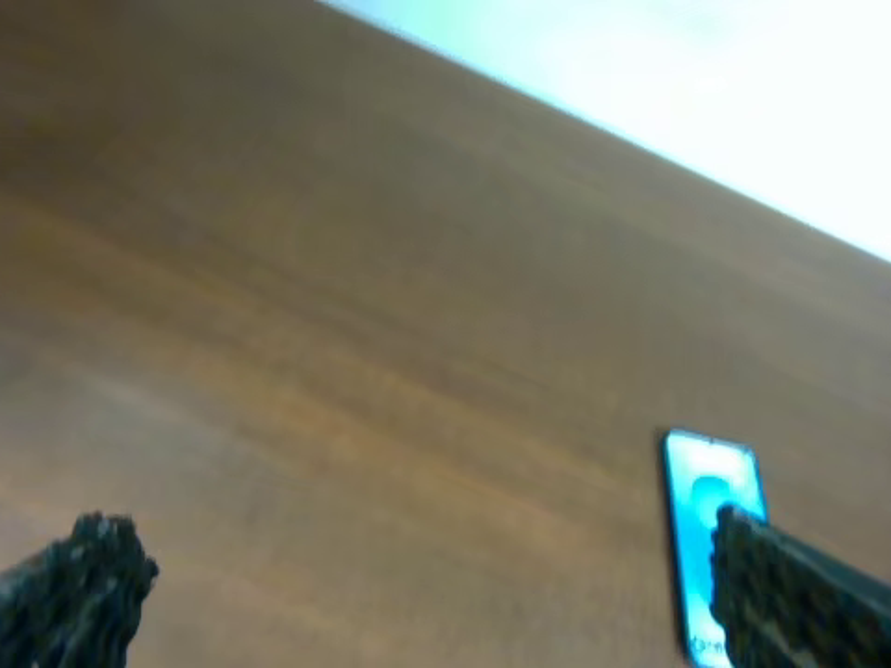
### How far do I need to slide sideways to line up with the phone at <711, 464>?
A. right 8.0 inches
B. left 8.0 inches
A

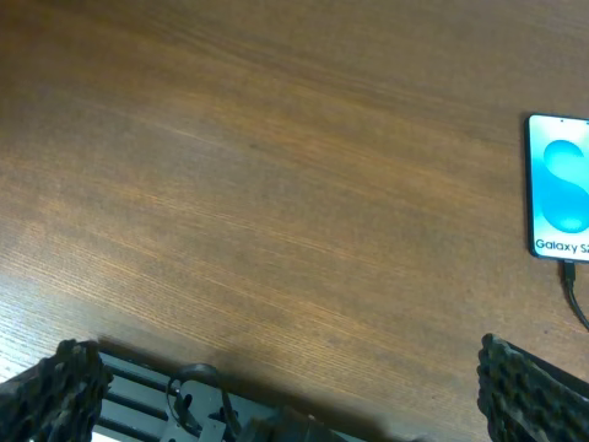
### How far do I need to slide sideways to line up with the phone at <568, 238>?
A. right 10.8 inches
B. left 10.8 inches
A

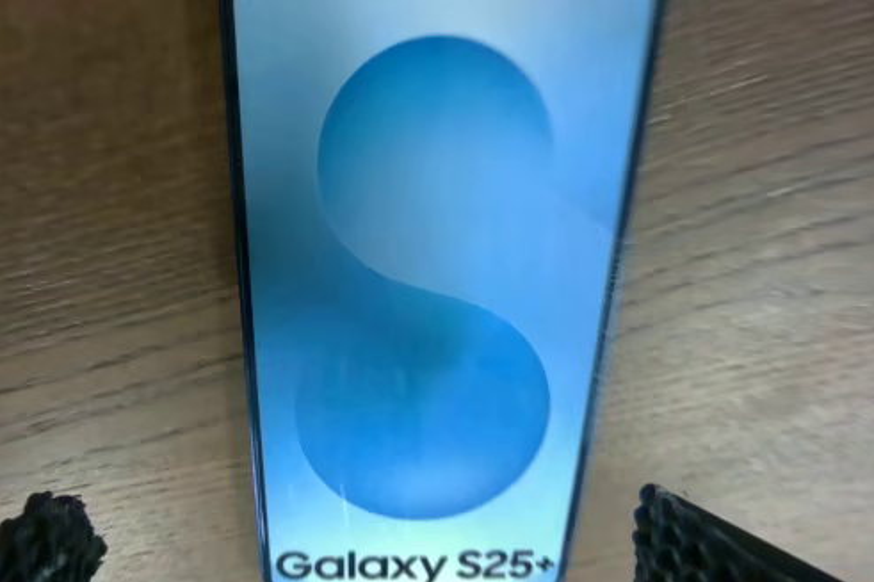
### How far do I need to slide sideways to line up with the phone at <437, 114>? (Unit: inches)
Right 0.5 inches.

